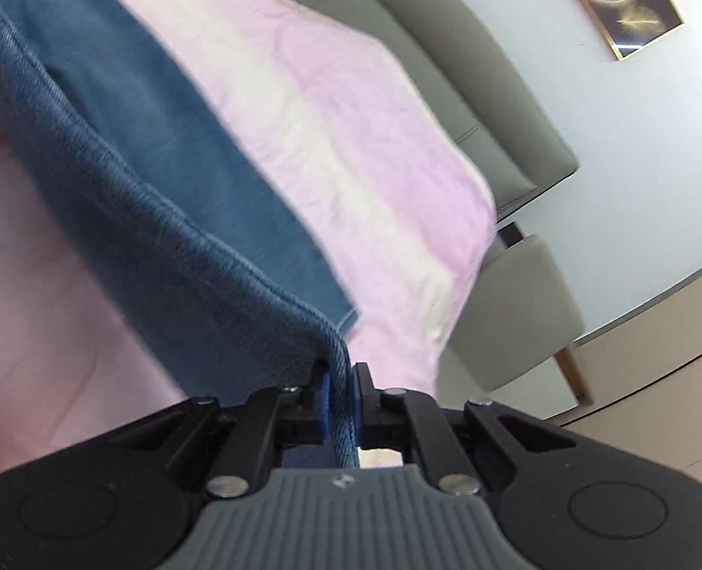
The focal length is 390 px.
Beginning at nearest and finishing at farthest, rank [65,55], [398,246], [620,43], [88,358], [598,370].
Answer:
[88,358]
[65,55]
[398,246]
[620,43]
[598,370]

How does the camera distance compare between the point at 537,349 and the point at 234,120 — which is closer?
the point at 234,120

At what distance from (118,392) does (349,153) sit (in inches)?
26.82

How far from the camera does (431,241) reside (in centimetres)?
88.7

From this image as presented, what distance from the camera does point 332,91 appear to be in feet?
2.811

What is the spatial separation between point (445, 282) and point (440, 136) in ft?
1.587

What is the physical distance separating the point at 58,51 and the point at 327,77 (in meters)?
0.669

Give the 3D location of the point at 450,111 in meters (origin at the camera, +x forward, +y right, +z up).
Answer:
(1.191, 0.332, 0.578)

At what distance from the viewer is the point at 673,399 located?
3.685 ft

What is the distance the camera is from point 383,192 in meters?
0.834

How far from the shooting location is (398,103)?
99.3 cm

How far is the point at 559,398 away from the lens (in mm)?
1432

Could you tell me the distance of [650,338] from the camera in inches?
56.65

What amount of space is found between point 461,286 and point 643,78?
49.18 inches

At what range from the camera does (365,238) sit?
674 mm

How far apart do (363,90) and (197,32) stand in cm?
46.6

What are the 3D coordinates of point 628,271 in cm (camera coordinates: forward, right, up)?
(152.0, 130.7, 6.1)

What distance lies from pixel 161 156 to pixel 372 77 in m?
0.741

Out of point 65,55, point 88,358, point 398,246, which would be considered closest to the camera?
point 88,358

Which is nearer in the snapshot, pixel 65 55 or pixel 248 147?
pixel 65 55

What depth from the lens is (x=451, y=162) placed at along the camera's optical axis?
1050 millimetres

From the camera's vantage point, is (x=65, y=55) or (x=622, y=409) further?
(x=622, y=409)

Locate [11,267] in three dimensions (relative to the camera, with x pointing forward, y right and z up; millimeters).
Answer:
(213, -256, 13)
